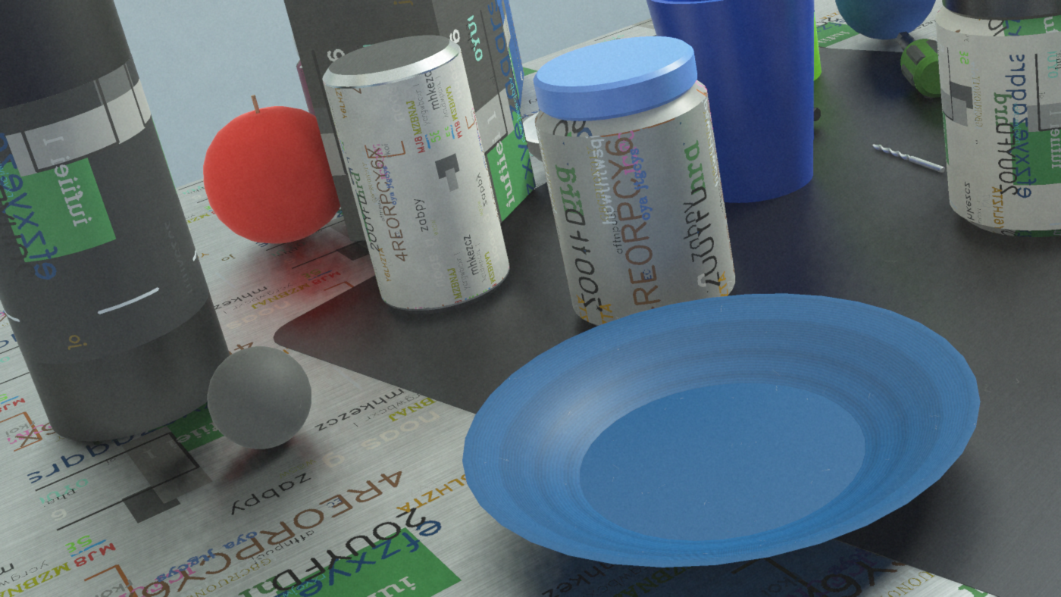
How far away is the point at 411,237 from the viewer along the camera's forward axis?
25.48 inches

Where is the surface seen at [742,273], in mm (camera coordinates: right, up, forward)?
(98, 11, 639)

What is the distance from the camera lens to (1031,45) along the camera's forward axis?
0.570 metres

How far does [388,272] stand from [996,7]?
0.979 feet

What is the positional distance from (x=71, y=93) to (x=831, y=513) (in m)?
0.342

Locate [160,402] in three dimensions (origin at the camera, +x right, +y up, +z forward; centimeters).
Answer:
(-16.5, -4.7, 61.5)

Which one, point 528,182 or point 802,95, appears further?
point 528,182

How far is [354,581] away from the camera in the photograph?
0.479 metres

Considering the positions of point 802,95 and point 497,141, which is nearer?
point 802,95

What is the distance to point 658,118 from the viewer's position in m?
0.561

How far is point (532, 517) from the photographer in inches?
18.12

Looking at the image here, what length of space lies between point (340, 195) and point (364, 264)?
48 millimetres

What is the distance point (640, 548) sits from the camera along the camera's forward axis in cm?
44.3

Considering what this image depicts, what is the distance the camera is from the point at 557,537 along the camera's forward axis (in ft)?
1.456

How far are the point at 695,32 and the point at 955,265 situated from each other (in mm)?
171

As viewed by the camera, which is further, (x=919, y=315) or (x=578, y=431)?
(x=919, y=315)

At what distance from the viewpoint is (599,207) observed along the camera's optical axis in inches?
22.69
